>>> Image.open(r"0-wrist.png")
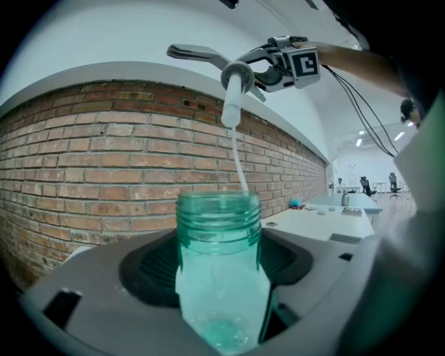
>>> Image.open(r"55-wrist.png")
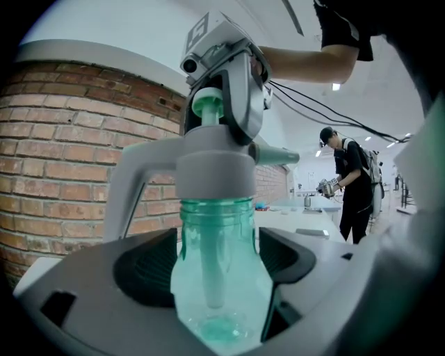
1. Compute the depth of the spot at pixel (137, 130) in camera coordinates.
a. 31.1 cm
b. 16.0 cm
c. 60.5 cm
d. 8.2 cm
a
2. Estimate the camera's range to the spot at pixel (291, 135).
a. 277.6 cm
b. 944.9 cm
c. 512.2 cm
a
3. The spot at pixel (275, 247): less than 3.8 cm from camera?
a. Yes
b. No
b
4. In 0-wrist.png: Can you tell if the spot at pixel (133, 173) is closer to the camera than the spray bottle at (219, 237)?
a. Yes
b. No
b
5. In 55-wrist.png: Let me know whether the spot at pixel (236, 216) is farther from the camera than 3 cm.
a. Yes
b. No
a
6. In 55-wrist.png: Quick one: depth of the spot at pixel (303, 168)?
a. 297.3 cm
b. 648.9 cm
a
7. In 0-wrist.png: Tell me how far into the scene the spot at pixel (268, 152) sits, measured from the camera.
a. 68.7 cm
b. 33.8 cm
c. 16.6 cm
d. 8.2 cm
a
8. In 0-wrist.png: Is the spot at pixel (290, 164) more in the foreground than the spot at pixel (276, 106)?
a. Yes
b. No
b
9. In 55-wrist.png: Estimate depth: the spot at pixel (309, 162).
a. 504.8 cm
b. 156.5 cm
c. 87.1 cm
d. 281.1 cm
d
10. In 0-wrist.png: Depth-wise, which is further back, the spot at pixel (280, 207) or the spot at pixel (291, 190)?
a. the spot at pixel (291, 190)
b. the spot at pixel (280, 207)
a
